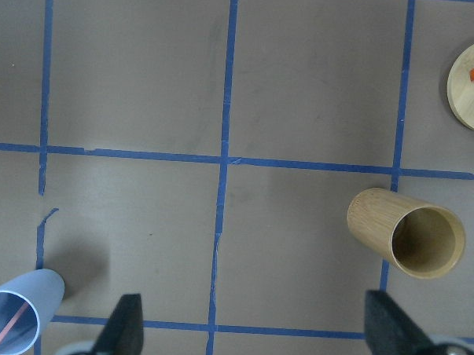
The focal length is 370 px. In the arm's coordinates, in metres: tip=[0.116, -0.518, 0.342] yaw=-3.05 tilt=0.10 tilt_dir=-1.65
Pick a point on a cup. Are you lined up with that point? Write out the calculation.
Cup: pixel (12, 309)
Going straight down, the gripper lands at: (229, 206)
Offset right in the picture ≈ -0.288 m
Offset up in the picture ≈ -0.126 m
Picture right, in the arm's axes = (cos(yaw), sin(yaw)) = (cos(-3.05), sin(-3.05)) = (-0.996, -0.091)
Picture up, in the arm's axes = (-sin(yaw), cos(yaw)) = (0.091, -0.996)
Move = offset right × picture right + offset up × picture up = -0.288 × (-0.996, -0.091) + (-0.126) × (0.091, -0.996) = (0.275, 0.152) m
Target = tip + move = (0.116, -0.518) + (0.275, 0.152) = (0.391, -0.366) m
Distance to move = √(0.275² + 0.152²) = 0.314 m
Lined up (within 0.02 m)? 0.314 ≥ 0.02, so no
